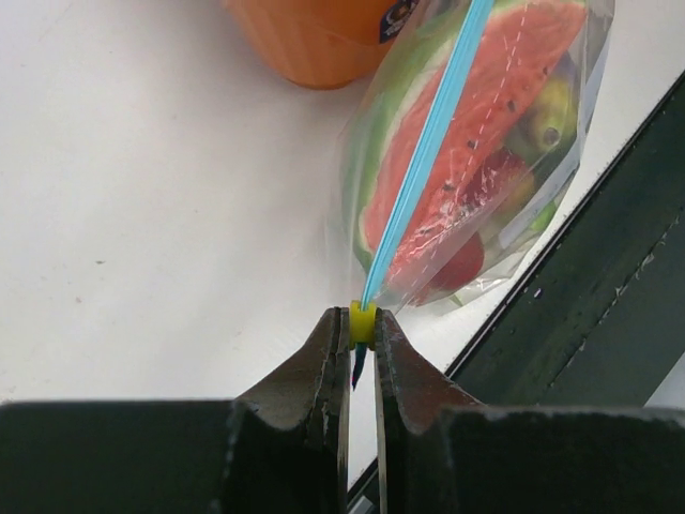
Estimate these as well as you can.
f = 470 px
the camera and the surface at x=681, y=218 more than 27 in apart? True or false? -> False
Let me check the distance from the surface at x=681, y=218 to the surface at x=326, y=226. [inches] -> 11.5 in
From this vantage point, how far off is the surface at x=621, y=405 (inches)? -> 13.7 in
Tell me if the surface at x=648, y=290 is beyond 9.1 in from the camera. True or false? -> True
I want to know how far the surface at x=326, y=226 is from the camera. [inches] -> 15.0 in
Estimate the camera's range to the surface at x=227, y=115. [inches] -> 15.6 in
